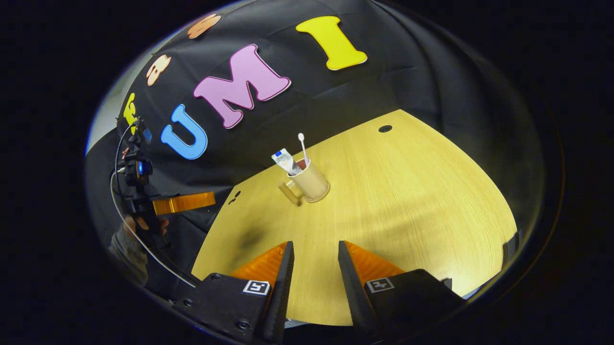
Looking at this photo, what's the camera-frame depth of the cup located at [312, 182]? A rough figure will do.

about 41 centimetres

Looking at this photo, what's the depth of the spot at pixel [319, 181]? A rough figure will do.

about 42 centimetres

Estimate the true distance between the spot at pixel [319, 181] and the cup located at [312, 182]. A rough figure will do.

about 2 centimetres

